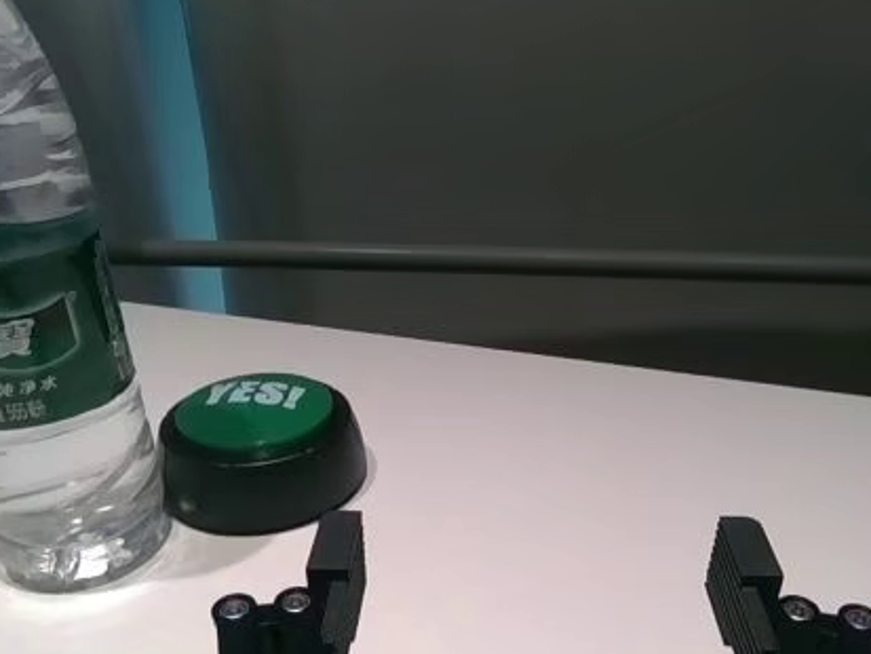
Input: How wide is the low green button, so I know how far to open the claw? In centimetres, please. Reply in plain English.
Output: Probably around 7.8 cm.
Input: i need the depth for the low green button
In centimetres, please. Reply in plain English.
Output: Around 31.5 cm.
